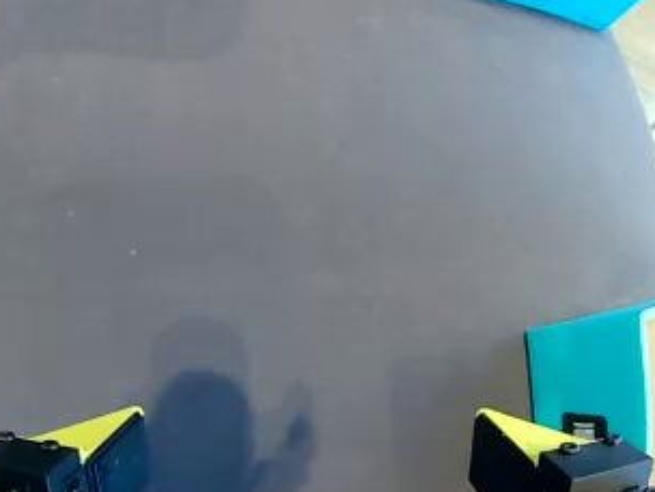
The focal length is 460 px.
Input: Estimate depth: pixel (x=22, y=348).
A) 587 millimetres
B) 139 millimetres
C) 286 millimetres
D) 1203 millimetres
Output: C
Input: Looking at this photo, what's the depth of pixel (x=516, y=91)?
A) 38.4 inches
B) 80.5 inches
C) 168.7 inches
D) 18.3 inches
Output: D
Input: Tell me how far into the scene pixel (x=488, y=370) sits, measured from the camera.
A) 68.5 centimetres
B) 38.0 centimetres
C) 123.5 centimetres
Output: B
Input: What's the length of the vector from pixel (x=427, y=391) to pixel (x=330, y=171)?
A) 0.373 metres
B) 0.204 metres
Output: B
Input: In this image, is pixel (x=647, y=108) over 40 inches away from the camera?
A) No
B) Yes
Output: B
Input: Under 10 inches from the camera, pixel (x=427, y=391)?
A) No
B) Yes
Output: A
